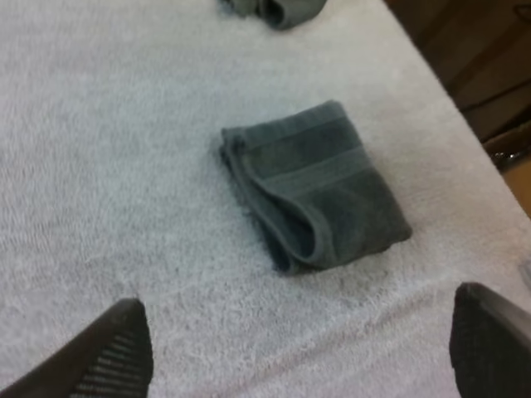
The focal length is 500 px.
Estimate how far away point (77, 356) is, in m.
0.078
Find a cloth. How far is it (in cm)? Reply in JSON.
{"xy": [327, 211], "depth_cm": 42.5}
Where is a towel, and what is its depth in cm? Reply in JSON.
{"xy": [280, 14], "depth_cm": 58.9}
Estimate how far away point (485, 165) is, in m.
0.689
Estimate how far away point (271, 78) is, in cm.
54.3
